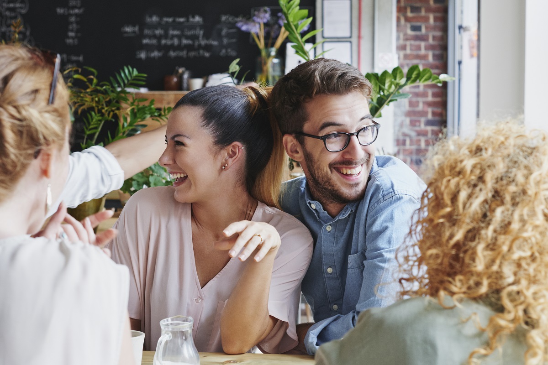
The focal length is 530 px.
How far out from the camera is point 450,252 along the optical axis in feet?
2.43

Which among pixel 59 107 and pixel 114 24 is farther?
pixel 114 24

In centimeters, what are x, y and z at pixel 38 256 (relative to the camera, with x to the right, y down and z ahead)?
(-29, 9, 65)

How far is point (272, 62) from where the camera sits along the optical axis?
4762mm

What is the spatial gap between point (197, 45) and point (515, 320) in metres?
4.68

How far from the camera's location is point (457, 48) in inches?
180

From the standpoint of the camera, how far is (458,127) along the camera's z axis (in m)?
4.56

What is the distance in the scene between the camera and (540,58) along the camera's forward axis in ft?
5.86

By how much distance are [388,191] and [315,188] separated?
0.23m

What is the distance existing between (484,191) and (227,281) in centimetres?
85

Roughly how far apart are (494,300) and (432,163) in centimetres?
22

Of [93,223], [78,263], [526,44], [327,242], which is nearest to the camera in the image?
[78,263]

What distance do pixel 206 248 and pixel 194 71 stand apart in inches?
149

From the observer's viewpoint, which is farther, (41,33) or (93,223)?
(41,33)

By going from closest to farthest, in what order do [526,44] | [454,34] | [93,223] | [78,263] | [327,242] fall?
1. [78,263]
2. [93,223]
3. [327,242]
4. [526,44]
5. [454,34]

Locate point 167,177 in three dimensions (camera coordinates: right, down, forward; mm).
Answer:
(-436, -20, 2191)

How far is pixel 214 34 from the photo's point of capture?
4980 millimetres

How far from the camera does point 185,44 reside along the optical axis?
502 cm

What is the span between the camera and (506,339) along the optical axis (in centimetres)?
70

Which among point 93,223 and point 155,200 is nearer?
point 93,223

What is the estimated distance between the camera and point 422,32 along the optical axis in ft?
15.9

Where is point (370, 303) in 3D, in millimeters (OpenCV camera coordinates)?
(224, 283, 1244)

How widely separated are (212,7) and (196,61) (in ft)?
1.71
